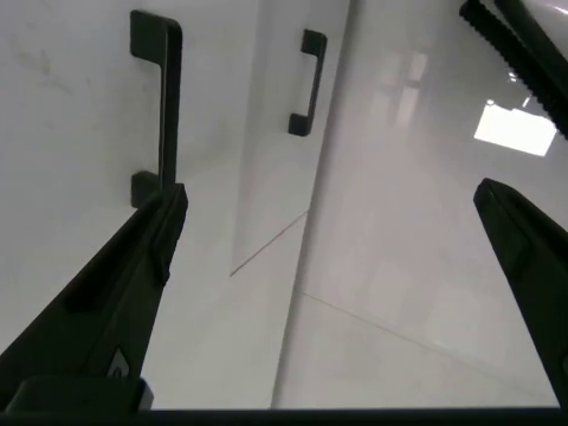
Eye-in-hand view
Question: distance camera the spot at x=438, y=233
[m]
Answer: Approximately 0.566 m.

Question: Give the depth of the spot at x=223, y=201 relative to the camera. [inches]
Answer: It's about 12.4 in away.

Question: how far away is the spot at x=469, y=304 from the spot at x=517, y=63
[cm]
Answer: ~37.0 cm

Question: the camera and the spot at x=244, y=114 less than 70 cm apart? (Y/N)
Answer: Y

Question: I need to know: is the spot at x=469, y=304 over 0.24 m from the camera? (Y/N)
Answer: Y

